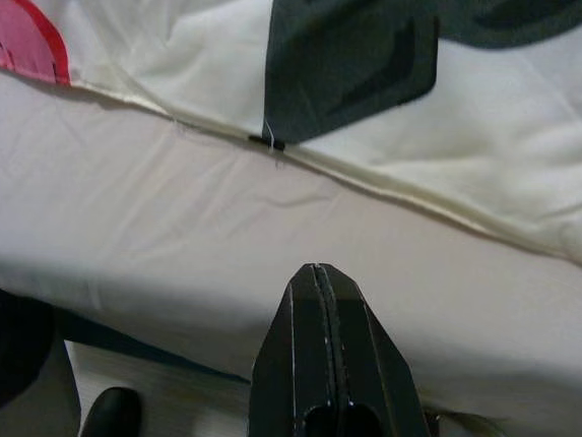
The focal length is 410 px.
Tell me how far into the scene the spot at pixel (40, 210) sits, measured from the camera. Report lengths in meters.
~0.213 m.

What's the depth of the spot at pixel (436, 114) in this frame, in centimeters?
~16.5 cm.

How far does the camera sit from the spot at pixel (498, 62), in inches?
~6.2 in.

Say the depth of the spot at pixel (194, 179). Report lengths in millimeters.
~195 mm.

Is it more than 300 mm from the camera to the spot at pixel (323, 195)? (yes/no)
No.

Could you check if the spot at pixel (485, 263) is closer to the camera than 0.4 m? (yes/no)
Yes.

